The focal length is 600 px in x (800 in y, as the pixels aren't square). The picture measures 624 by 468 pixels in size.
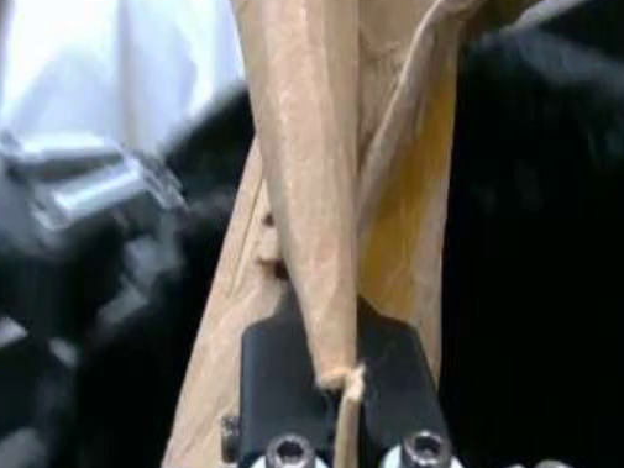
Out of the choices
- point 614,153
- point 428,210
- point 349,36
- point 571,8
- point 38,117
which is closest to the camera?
point 349,36

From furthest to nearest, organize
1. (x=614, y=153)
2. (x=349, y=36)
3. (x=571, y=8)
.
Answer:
(x=571, y=8) > (x=614, y=153) > (x=349, y=36)

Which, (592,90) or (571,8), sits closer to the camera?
(592,90)

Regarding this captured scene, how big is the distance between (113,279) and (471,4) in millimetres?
141

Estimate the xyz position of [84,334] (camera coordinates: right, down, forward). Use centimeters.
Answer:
(-8.2, 2.7, 20.9)

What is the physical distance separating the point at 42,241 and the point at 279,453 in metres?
0.132

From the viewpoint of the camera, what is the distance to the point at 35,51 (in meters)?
0.531

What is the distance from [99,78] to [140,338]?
0.384 m

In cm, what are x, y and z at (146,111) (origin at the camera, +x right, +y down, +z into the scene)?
(-16.0, -8.7, 57.8)

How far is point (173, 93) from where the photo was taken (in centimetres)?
58.3

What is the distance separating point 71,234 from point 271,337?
0.361ft

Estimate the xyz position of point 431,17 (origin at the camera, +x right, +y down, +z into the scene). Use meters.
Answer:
(0.027, -0.037, 0.145)

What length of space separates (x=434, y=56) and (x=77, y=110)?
47.7cm

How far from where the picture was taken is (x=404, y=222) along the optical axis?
0.487 feet

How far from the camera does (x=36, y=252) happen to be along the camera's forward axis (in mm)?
191

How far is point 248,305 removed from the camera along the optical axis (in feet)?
0.453

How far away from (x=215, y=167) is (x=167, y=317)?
0.166 ft

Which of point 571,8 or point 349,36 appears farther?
point 571,8

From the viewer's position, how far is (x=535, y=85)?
0.753 ft

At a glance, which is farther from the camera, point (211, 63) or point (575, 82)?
point (211, 63)

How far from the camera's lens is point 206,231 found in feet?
0.759

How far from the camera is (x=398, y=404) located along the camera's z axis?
10.6cm

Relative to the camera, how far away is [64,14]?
21.22 inches
